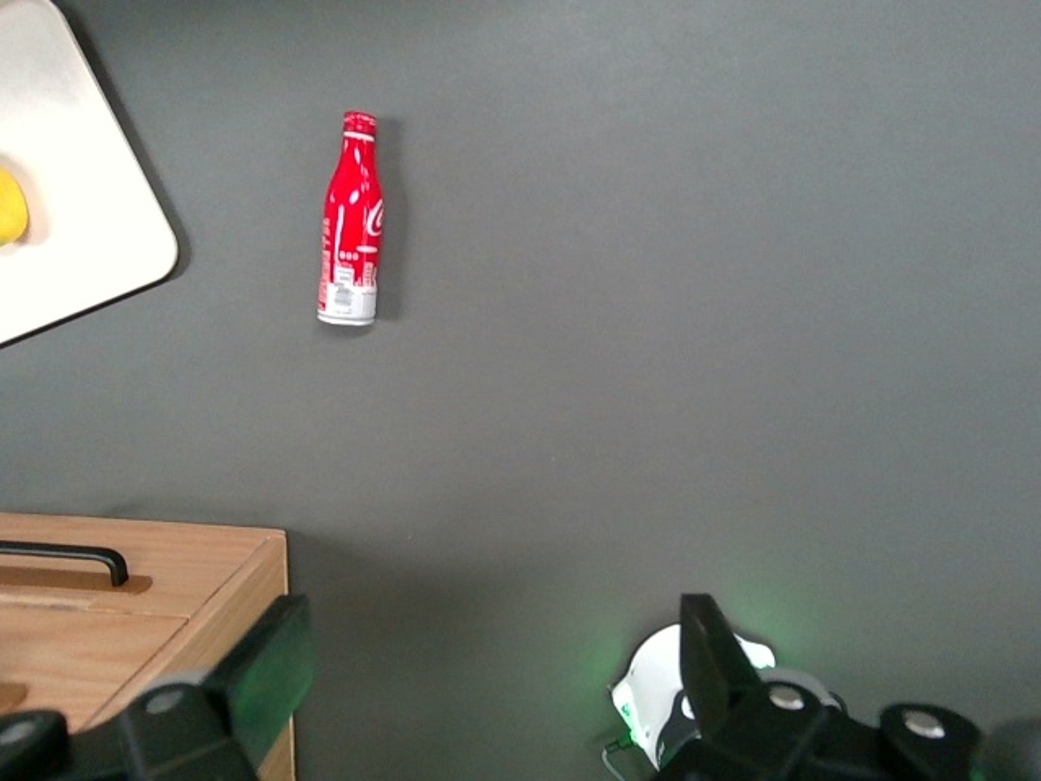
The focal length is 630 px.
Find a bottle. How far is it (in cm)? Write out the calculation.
Position in the image: (352, 226)
Edge pixels: (345, 325), (360, 112)
Size in pixels = sqrt((360 - 345)**2 + (325 - 112)**2) = 214 px
Actual size ~ 19.0 cm
Distance = focal length * actual size / size in pixels = 630 * 19.0 / 214 = 55.9 cm
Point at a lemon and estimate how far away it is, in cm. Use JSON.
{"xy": [12, 202], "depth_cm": 57.4}
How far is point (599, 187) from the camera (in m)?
0.597
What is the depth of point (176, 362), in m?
0.630
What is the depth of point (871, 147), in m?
0.591
